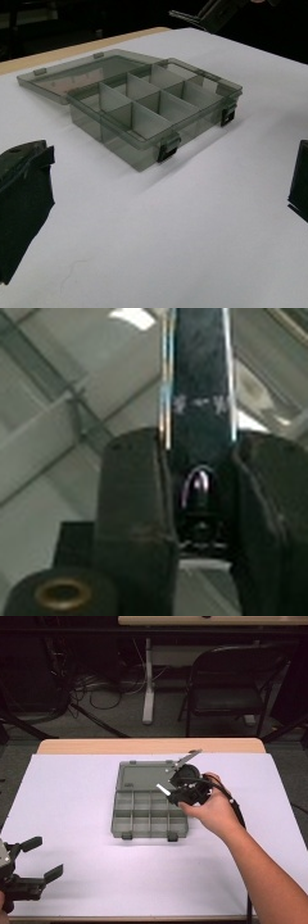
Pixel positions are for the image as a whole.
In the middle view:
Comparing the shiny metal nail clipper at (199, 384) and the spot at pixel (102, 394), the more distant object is the spot at pixel (102, 394).
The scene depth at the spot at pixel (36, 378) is 9.2 inches.
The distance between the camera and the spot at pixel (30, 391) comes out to 9.2 inches.
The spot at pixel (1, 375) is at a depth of 9.2 inches.
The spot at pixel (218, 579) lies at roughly 8.4 inches from the camera.
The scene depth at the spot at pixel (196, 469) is 3.6 inches.
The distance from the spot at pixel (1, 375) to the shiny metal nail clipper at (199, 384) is 6.1 inches.
